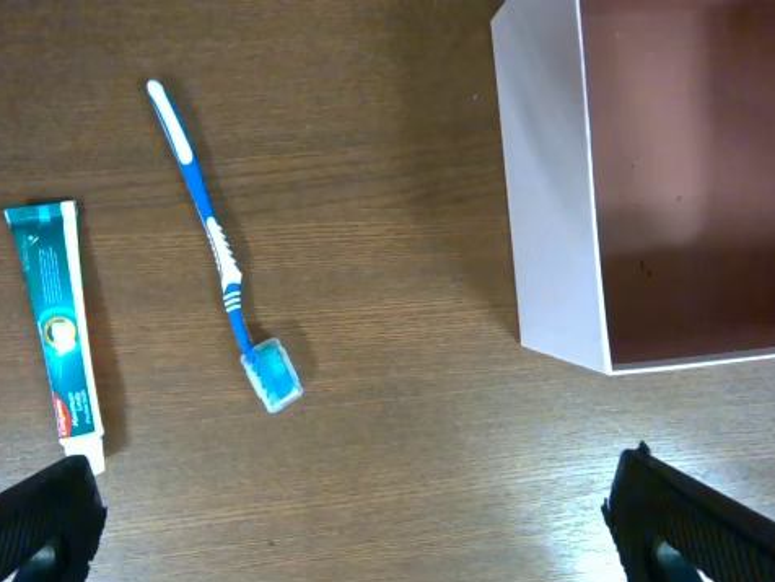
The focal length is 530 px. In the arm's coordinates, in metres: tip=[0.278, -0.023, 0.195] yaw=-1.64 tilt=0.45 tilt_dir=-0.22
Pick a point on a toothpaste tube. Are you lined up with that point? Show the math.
Toothpaste tube: pixel (41, 222)
Spot straight below the gripper: (329, 350)
Error right in the picture ≈ -0.153 m
Error up in the picture ≈ 0.068 m
Picture right, in the arm's axes = (cos(yaw), sin(yaw)) = (cos(-1.64), sin(-1.64)) = (-0.069, -0.998)
Picture up, in the arm's axes = (-sin(yaw), cos(yaw)) = (0.998, -0.069)
Move = error right × picture right + error up × picture up = -0.153 × (-0.069, -0.998) + 0.068 × (0.998, -0.069) = (0.078, 0.148) m
New position = tip + move = (0.278, -0.023) + (0.078, 0.148) = (0.356, 0.125) m
Length of the move = √(0.078² + 0.148²) = 0.167 m
Lined up (within 0.02 m)? 0.167 ≥ 0.02, so no
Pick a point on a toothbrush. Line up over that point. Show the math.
Toothbrush: pixel (269, 369)
Spot straight below the gripper: (329, 350)
Error right in the picture ≈ -0.033 m
Error up in the picture ≈ -0.009 m
Picture right, in the arm's axes = (cos(yaw), sin(yaw)) = (cos(-1.64), sin(-1.64)) = (-0.069, -0.998)
Picture up, in the arm's axes = (-sin(yaw), cos(yaw)) = (0.998, -0.069)
Move = error right × picture right + error up × picture up = -0.033 × (-0.069, -0.998) + (-0.009) × (0.998, -0.069) = (-0.007, 0.034) m
New position = tip + move = (0.278, -0.023) + (-0.007, 0.034) = (0.271, 0.011) m
Length of the move = √((-0.007)² + 0.034²) = 0.035 m
Lined up before moving (within 0.02 m)? 0.035 ≥ 0.02, so no
